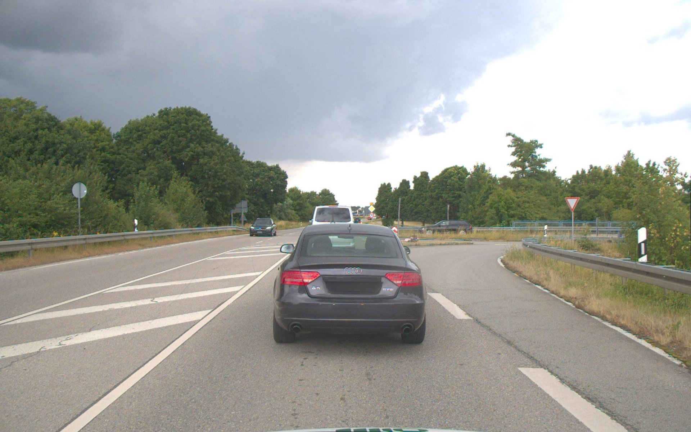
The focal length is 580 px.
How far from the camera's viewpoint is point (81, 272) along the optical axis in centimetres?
1543

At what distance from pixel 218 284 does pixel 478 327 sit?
6893 millimetres

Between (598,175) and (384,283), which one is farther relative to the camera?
(598,175)

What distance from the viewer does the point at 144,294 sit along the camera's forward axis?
11.3 metres

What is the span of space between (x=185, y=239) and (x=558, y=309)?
28398 mm

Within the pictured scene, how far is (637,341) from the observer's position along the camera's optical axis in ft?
23.5

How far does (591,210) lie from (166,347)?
6597 centimetres

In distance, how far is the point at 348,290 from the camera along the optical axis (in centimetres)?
605

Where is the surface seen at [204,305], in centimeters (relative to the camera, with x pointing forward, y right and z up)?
(1004, -253, -153)

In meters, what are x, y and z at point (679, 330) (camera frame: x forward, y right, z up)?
(7.20, 4.07, -1.39)

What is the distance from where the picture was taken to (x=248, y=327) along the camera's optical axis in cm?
806

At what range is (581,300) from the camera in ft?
33.3

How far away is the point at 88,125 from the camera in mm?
59573

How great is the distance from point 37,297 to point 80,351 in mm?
5121

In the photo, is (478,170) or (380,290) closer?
(380,290)

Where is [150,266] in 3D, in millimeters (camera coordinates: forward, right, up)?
(17565, -6067, -1558)

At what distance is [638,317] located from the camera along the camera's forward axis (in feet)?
27.6

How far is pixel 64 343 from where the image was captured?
6.88 meters

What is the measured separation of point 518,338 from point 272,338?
3137mm

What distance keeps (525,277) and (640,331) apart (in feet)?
25.5

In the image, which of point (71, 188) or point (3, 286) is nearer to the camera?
point (3, 286)

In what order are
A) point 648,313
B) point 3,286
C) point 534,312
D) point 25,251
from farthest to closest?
point 25,251, point 3,286, point 534,312, point 648,313

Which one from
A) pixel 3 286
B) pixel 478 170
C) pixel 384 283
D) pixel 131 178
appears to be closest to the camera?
pixel 384 283
